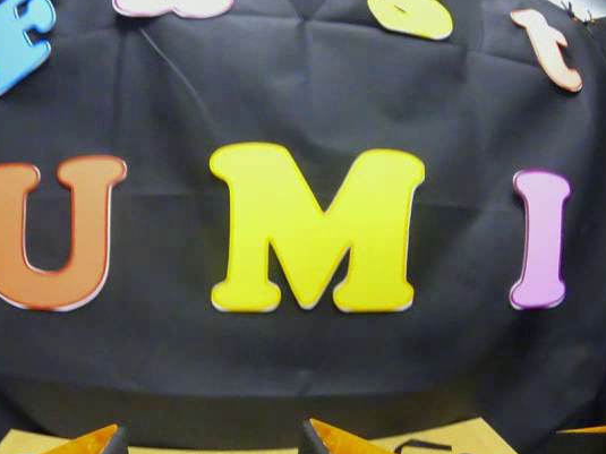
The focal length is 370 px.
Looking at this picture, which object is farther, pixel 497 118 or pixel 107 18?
pixel 497 118

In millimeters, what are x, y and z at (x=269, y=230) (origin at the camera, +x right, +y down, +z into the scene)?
(-55, 6, 594)

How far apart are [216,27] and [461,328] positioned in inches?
31.52

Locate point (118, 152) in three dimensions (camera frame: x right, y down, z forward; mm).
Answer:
(-299, -153, 541)

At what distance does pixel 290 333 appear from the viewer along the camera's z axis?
0.635 meters

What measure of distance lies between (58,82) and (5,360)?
66.4 centimetres

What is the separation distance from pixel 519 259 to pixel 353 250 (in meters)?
0.390

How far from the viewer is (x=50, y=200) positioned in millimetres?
518

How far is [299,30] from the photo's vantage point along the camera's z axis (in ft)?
1.944

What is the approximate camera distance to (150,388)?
0.598m

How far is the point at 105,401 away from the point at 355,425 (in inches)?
22.02

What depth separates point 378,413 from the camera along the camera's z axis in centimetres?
70.0

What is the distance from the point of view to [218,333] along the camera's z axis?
613 mm

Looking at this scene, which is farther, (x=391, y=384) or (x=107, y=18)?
(x=391, y=384)

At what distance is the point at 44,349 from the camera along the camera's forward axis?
0.541 metres

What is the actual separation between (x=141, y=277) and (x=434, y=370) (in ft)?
2.060

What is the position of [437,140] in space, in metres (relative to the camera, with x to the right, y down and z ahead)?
(0.261, -0.188, 0.641)

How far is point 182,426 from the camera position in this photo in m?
0.628

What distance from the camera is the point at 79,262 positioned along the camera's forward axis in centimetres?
54.2

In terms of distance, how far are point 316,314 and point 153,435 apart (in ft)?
1.565

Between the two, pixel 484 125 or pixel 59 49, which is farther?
pixel 484 125
